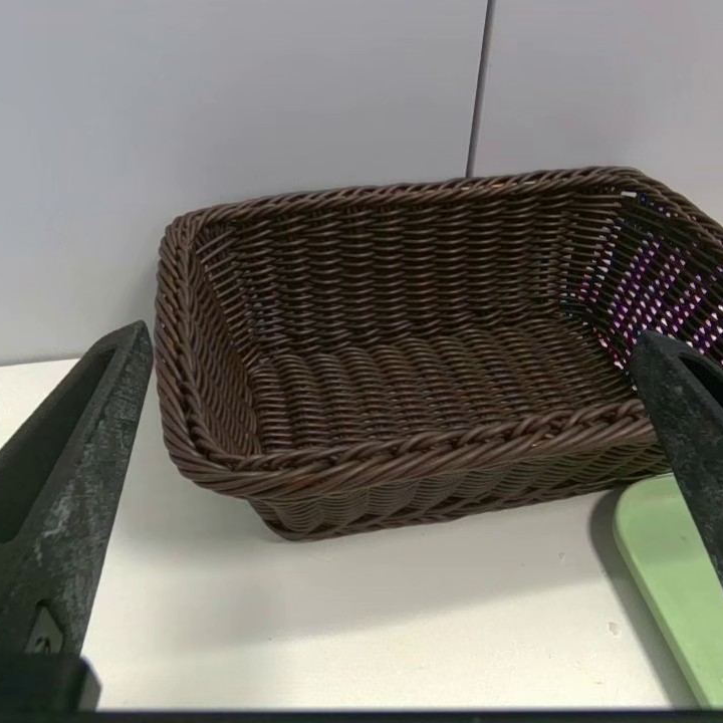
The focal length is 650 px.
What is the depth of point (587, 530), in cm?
33.0
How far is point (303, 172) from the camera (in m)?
0.37
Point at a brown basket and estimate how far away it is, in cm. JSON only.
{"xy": [401, 322], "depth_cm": 42.3}
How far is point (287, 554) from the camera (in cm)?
32.4
